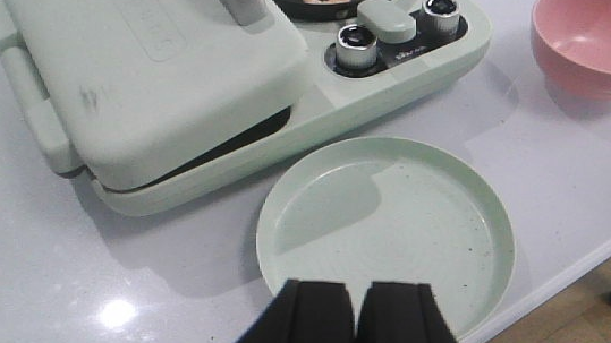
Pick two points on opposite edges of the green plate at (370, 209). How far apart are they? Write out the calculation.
Actual size ≈ 18.7 cm
Opposite edges: (266, 199), (514, 257)
Size in pixels = √((514 - 266)² + (257 - 199)²) = 255 px
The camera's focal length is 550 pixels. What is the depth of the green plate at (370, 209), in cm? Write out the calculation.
Depth = focal length · actual size / size in pixels = 550 · 18.7 / 255 = 40.3 cm
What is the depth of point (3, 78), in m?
0.514
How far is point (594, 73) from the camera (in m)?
0.463
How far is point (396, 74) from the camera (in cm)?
44.6
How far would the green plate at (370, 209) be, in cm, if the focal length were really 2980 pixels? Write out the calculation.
Depth = focal length · actual size / size in pixels = 2980 · 18.7 / 255 = 218.5 cm
